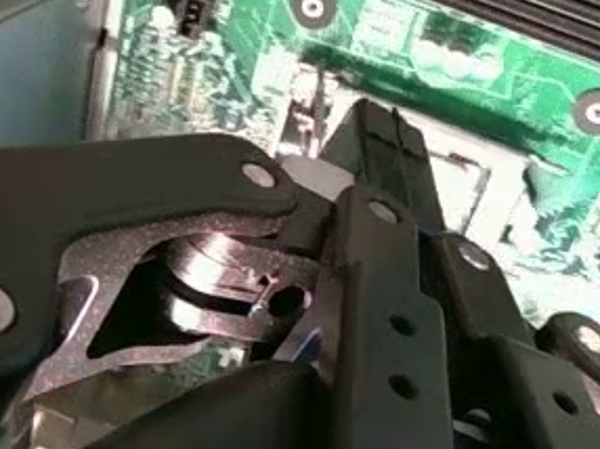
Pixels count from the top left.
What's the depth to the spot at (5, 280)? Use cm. 8 centimeters
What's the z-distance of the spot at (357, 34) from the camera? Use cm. 21 centimeters
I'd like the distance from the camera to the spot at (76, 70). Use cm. 23 centimeters
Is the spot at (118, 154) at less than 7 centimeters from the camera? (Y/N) N
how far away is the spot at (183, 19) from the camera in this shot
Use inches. 8 inches
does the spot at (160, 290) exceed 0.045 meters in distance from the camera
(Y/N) Y
